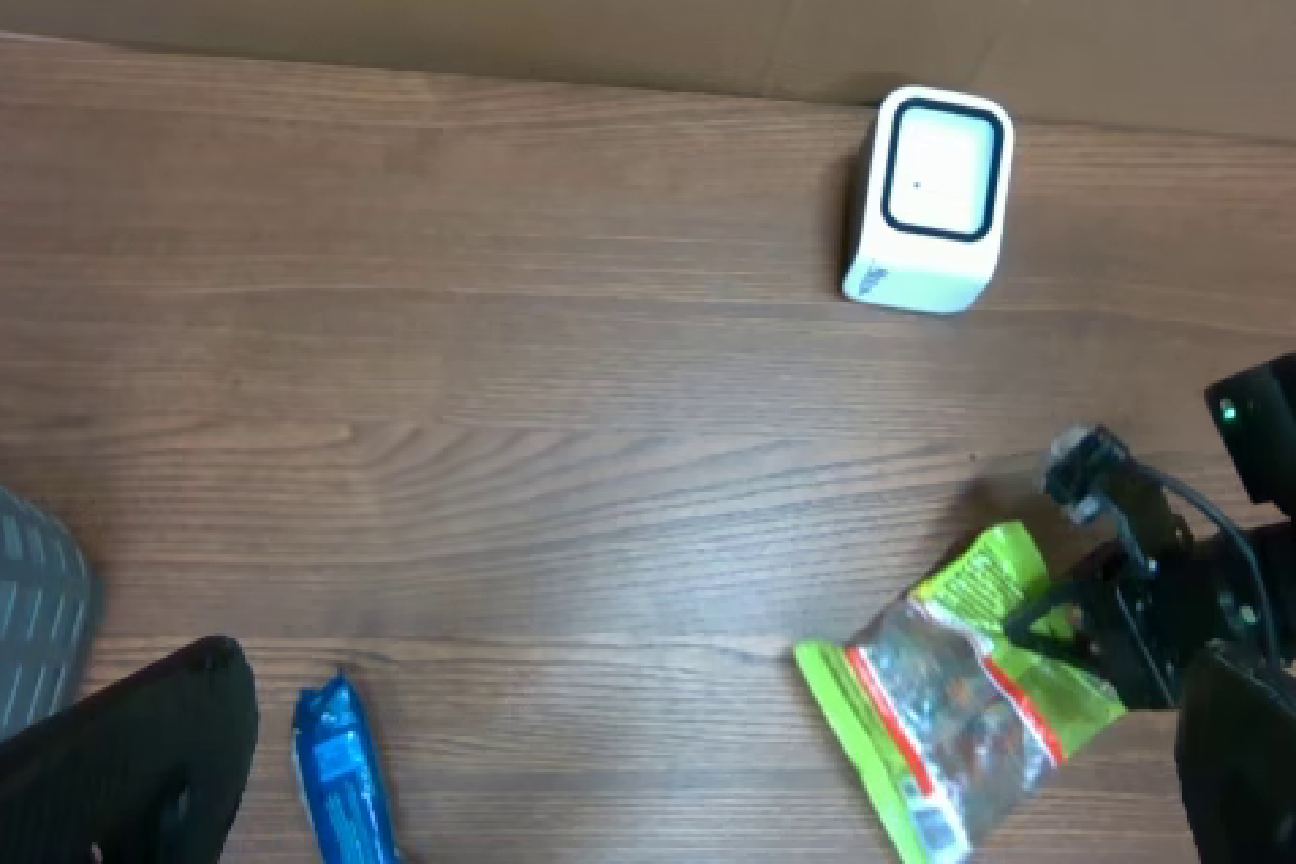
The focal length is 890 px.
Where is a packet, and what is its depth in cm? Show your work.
Position in the image: (960, 715)
Edges: (909, 594), (1020, 800)
Span in pixels = sqrt((1020 - 909)^2 + (800 - 594)^2) = 234 px
True span: about 13.0 cm
Depth = focal length * true span / span in pixels = 890 * 13.0 / 234 = 49.4 cm
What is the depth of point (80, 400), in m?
0.508
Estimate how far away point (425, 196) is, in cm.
57.9
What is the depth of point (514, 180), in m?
0.592
